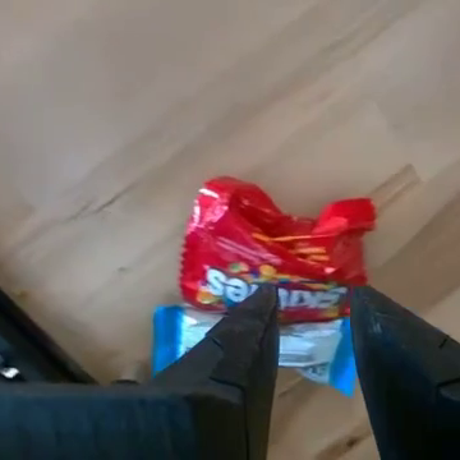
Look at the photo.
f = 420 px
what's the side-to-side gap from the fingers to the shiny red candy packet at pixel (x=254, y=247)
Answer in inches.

The left/right displacement of the shiny red candy packet at pixel (x=254, y=247) relative to the tool tip is 0.8 in left.

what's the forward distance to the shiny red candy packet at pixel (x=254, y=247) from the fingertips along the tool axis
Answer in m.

In the gripper's forward direction, the gap from the tips to the shiny red candy packet at pixel (x=254, y=247) measures 0.053 m.

